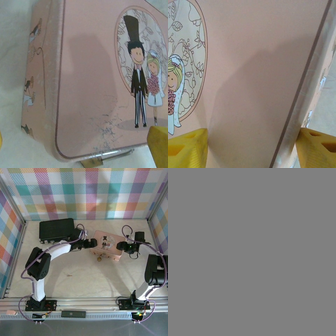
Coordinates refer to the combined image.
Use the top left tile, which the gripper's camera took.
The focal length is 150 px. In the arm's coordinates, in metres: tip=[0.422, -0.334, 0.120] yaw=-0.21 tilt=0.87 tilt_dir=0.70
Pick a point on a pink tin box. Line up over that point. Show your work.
Pink tin box: at (86, 82)
Where the gripper would land: (65, 132)
Offset right in the picture ~ 0.018 m
Offset up in the picture ~ 0.037 m
Picture right, in the arm's axes = (cos(yaw), sin(yaw)) = (cos(-0.21), sin(-0.21)) = (0.978, -0.208)
Picture up, in the arm's axes = (-sin(yaw), cos(yaw)) = (0.208, 0.978)
Move = offset right * picture right + offset up * picture up = 0.018 * (0.978, -0.208) + 0.037 * (0.208, 0.978) = (0.025, 0.032) m
Goal = tip + move = (0.422, -0.334) + (0.025, 0.032) = (0.447, -0.302) m
Length of the move = sqrt(0.025**2 + 0.032**2) = 0.041 m
Already lined up (within 0.02 m)? 0.041 >= 0.02, so no
